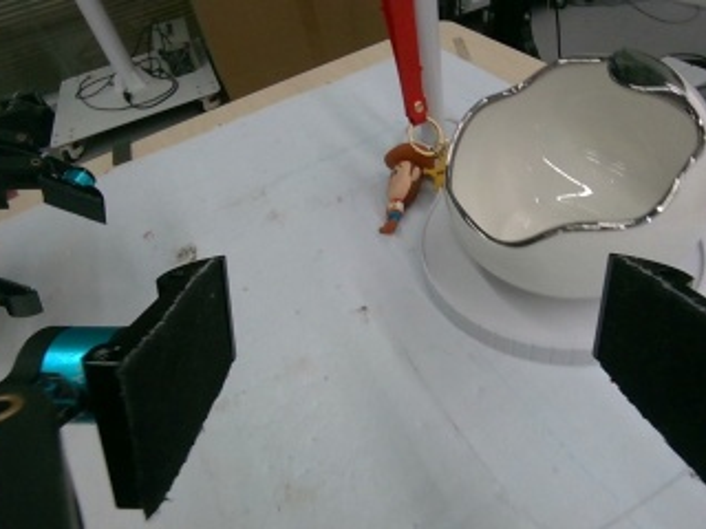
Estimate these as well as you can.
How far back from the lens is the bowl at pixel x=581, y=164 (millimetres)? Leave out the unit.
=> 283
What's the camera's distance to pixel x=325, y=497 (millimetres)? Leave out the unit.
=> 228
For pixel x=327, y=499 and pixel x=590, y=47, which is farther from the camera?
=> pixel x=590, y=47
